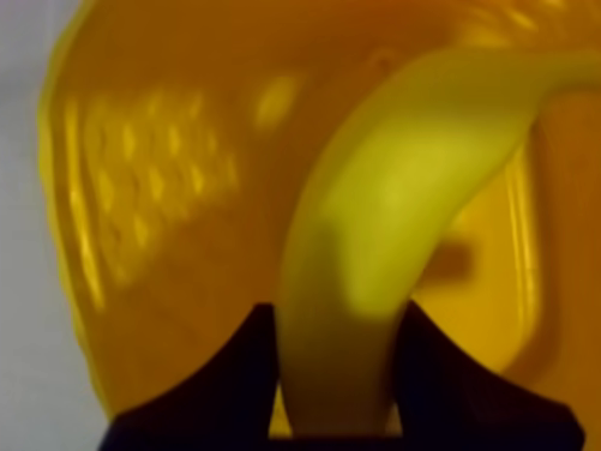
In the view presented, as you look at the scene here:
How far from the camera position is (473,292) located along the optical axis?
0.20 m

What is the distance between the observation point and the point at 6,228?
273 millimetres

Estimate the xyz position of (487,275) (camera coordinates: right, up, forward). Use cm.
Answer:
(8.6, -2.3, 20.2)

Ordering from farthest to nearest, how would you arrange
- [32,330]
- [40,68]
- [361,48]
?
[32,330] > [40,68] > [361,48]

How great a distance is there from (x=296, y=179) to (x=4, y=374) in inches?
11.57

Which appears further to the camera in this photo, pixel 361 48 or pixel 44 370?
pixel 44 370

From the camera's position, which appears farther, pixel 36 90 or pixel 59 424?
pixel 59 424

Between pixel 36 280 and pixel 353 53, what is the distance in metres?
0.24

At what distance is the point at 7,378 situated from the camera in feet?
0.99

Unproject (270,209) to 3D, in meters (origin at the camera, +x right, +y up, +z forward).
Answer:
(-0.013, 0.007, 0.205)

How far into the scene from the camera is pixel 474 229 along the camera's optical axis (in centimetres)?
19.8

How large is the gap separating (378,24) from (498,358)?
0.17 metres

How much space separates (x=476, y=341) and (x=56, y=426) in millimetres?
302

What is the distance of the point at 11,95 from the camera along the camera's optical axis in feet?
0.83

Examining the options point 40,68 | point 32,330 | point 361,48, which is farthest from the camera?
point 32,330

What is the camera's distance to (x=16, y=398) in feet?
1.00

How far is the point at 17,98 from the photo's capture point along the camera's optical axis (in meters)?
0.25

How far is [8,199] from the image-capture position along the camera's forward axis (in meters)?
0.27

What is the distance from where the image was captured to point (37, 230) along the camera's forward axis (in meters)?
0.27

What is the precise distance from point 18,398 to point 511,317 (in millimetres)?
358

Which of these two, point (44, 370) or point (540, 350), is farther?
point (44, 370)

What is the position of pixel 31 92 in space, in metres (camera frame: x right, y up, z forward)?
(-0.170, 0.083, 0.248)

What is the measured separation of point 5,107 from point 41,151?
0.163ft
